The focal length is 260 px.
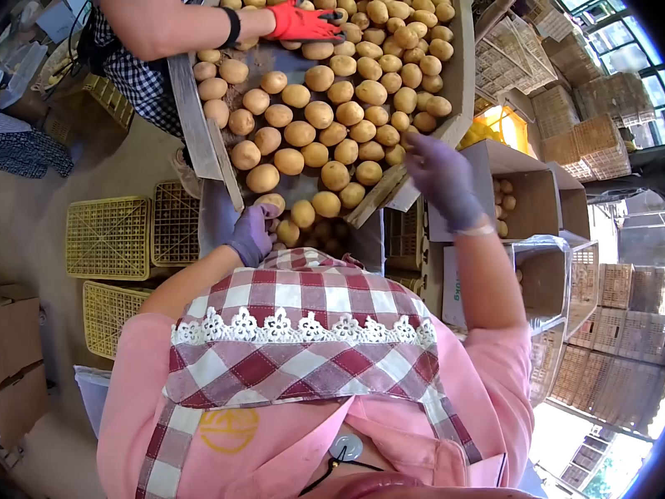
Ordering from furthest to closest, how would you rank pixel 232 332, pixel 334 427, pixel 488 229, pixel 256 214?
pixel 256 214
pixel 488 229
pixel 232 332
pixel 334 427

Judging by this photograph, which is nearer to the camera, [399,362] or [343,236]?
[399,362]

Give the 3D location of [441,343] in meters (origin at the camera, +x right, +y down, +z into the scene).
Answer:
(0.114, 0.096, 0.237)

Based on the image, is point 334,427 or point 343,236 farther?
point 343,236

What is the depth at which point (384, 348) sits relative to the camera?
20.1cm

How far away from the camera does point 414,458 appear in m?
0.12

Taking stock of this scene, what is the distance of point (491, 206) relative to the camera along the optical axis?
50.9 cm

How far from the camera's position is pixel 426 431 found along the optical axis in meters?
0.15

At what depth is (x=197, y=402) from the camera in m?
0.14

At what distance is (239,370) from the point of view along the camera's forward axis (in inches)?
6.40

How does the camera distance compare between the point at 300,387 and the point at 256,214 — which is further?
the point at 256,214

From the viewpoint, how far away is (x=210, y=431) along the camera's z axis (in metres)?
0.12

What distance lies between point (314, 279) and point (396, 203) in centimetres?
24.5

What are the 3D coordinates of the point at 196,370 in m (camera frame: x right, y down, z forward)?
(-0.098, 0.090, 0.154)

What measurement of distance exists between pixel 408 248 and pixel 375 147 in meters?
0.49

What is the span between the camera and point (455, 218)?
293 mm

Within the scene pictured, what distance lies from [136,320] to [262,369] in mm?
184

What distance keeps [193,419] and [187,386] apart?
0.03m

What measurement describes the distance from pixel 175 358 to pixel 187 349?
1.4 cm

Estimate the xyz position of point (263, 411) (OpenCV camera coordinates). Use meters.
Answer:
(-0.044, 0.109, 0.143)

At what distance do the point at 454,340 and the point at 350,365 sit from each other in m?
0.13

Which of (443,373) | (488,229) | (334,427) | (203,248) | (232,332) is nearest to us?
(334,427)

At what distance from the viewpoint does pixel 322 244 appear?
0.85 m
